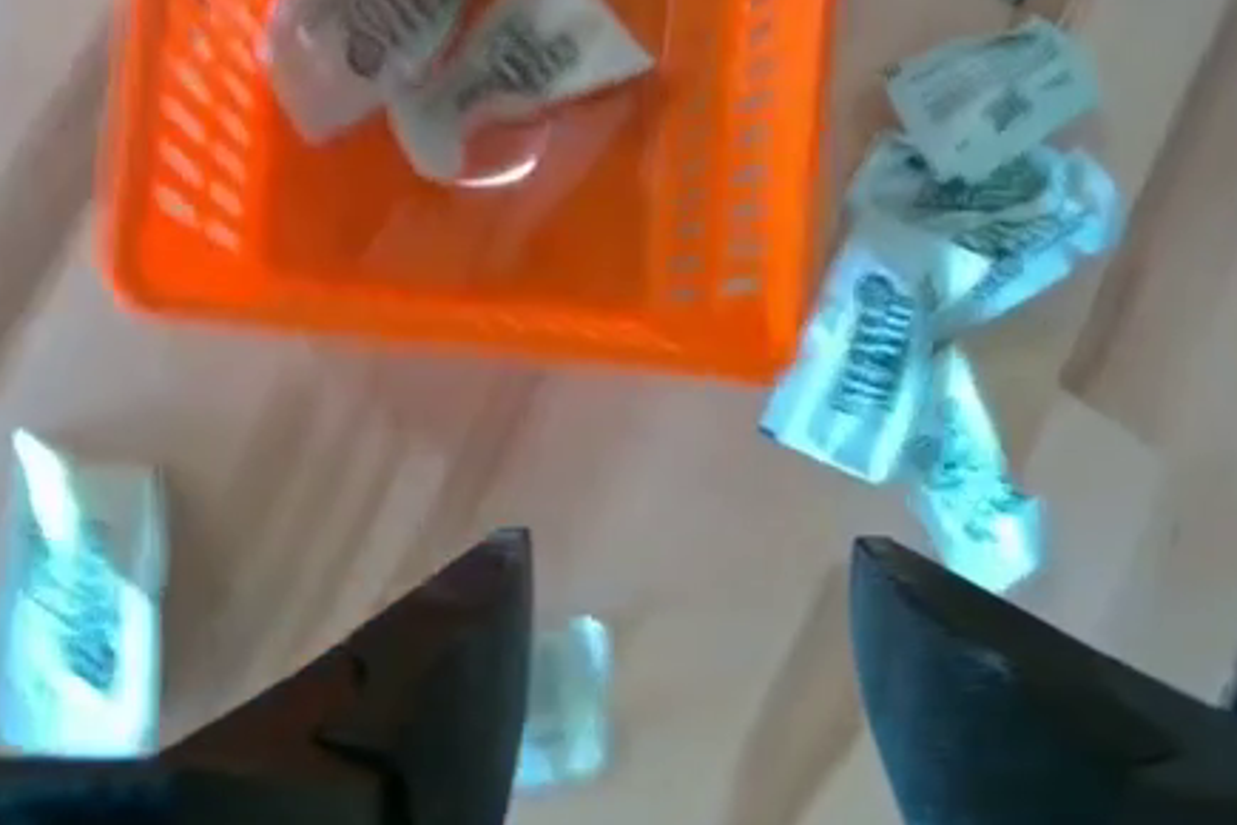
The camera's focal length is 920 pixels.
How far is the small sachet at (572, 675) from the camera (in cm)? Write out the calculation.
True size: about 3.9 cm
Edges: (560, 786), (580, 614)
Size in pixels = sqrt((580 - 560)^2 + (786 - 614)^2) = 173 px
Depth = focal length * true size / size in pixels = 920 * 3.9 / 173 = 20.7 cm
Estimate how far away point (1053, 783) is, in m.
0.066
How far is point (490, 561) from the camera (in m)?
0.097
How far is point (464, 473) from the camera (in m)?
0.205
